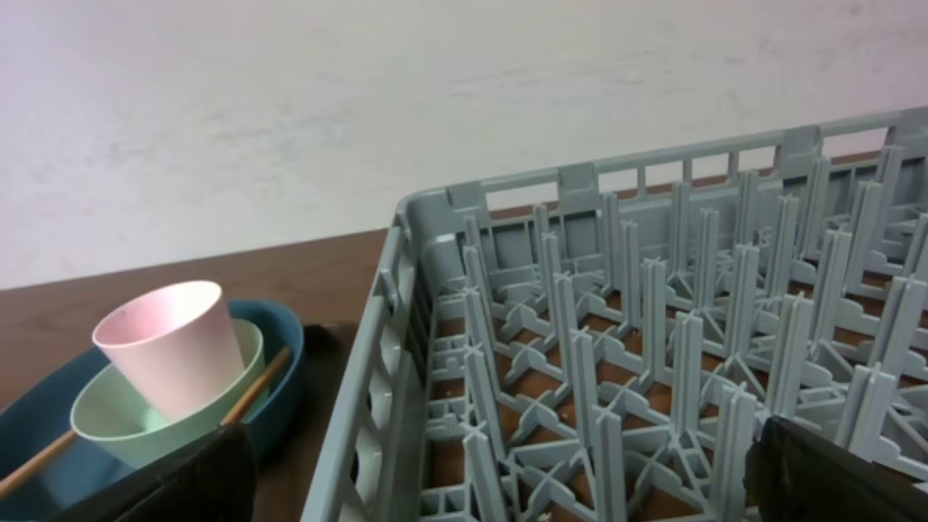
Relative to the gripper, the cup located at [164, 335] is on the left.
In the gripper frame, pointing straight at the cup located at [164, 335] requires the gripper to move down.
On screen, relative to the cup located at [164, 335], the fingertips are lower.
